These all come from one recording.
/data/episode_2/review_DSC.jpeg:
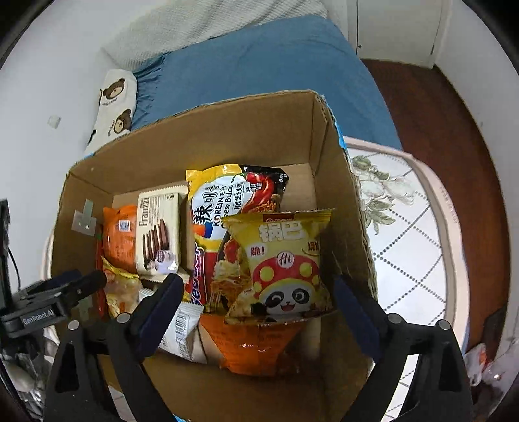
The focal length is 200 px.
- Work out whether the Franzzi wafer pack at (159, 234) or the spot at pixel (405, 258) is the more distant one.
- the Franzzi wafer pack at (159, 234)
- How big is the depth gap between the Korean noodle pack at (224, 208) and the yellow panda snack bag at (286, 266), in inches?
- ~2.6 inches
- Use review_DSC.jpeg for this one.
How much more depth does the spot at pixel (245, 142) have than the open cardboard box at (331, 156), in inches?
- ~2.0 inches
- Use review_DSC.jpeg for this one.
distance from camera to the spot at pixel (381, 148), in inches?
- ~10.9 inches
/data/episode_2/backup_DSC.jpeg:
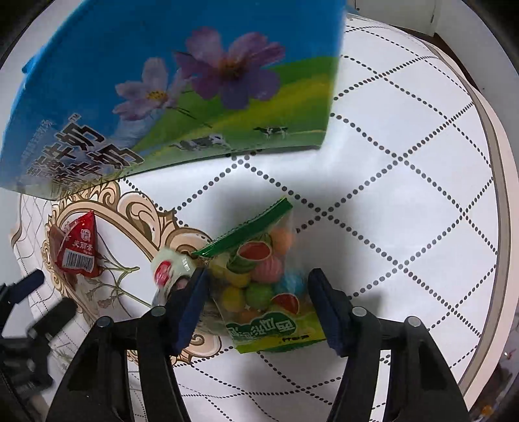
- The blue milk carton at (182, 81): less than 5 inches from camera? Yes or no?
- yes
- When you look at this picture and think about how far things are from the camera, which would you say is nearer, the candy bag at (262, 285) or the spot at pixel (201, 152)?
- the candy bag at (262, 285)
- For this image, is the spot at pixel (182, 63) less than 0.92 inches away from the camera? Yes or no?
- no
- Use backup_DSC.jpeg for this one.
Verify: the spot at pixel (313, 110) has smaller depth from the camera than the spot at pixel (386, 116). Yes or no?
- yes
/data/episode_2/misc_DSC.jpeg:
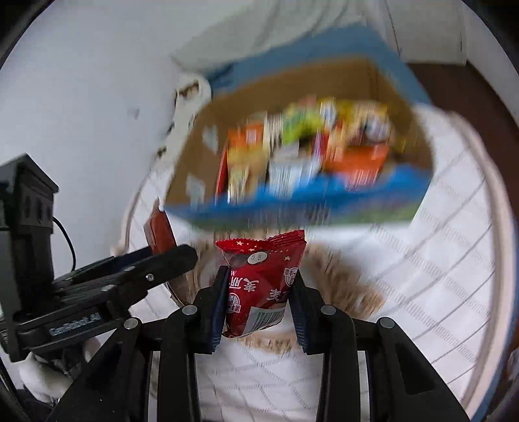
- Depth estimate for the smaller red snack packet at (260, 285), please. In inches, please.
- ~3.9 inches
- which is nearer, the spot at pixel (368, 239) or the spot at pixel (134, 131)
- the spot at pixel (368, 239)
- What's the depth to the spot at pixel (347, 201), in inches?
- ~6.7 inches
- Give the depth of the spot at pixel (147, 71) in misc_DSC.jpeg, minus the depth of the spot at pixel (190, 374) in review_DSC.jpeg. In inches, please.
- 34.3 inches
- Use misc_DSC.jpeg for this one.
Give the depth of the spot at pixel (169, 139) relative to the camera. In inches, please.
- ~47.7 inches
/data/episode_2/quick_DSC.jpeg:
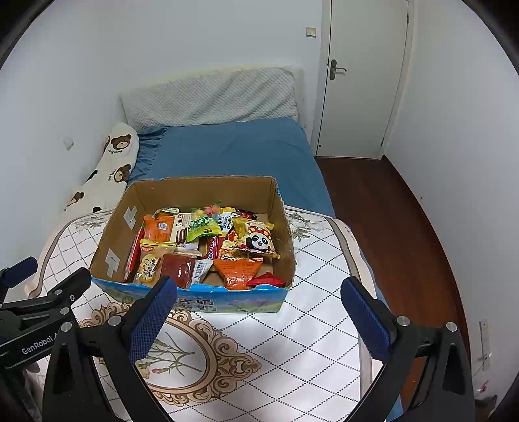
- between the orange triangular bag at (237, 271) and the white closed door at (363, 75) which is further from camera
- the white closed door
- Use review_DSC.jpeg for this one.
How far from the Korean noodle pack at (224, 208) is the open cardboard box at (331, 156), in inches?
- ~4.5 inches
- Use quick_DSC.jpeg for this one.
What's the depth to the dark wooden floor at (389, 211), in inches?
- ~58.4 inches
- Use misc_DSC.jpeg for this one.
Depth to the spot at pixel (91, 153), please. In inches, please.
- ~31.5 inches
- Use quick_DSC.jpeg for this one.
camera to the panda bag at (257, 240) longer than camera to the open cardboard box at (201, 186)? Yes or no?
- no
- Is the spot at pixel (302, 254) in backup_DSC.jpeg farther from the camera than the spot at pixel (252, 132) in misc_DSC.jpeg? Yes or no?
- no
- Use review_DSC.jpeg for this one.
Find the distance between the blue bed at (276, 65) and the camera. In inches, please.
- ~28.7 inches
